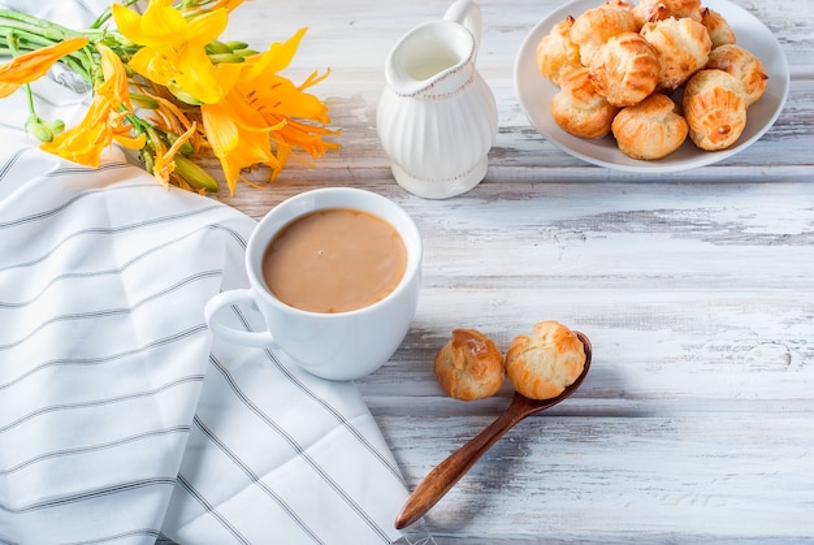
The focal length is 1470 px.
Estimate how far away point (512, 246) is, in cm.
85.9
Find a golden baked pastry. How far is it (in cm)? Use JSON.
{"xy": [714, 109], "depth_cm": 85.3}
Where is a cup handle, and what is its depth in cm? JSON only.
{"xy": [230, 331], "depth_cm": 76.5}
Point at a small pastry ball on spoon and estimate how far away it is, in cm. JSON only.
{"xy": [545, 360], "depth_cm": 76.0}
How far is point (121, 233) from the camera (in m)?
0.826
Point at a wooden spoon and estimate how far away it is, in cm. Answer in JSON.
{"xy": [479, 449], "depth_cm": 74.5}
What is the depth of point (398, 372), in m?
0.802
